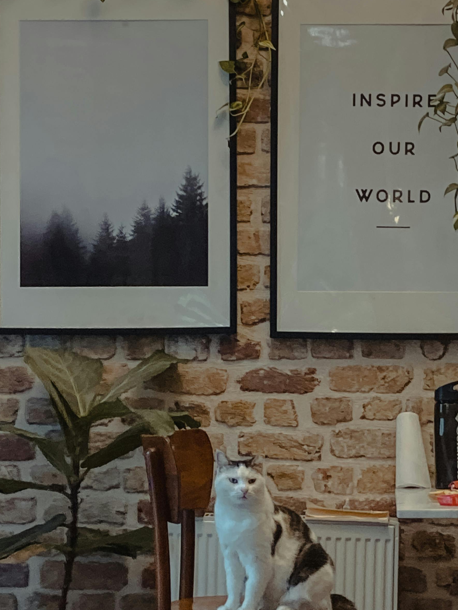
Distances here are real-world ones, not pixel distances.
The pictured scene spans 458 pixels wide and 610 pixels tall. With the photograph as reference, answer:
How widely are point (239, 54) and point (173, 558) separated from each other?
163 centimetres

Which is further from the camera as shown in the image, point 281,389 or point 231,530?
point 281,389

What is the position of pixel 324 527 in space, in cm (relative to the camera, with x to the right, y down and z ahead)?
(29, 68, 325)

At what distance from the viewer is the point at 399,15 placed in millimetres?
3443

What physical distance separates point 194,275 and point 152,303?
0.54 feet

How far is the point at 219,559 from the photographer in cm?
330

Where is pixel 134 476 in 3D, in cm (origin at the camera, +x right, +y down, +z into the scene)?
(-31, 56, 350)

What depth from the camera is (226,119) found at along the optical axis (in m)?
3.51

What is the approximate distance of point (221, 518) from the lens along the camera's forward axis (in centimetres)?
274

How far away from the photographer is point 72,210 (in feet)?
11.7

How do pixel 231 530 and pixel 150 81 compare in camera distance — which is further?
pixel 150 81

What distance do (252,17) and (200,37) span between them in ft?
0.60

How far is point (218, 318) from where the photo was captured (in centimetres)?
349

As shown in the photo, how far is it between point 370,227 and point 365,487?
842mm

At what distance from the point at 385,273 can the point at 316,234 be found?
0.84ft

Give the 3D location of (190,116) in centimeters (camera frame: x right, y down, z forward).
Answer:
(-12, -61, 352)

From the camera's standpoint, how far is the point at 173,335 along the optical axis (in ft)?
11.5

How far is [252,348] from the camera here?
11.5ft

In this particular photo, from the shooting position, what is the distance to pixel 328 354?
11.4ft

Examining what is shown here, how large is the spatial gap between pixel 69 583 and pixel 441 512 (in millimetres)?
1214

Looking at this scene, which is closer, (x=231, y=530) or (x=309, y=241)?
(x=231, y=530)
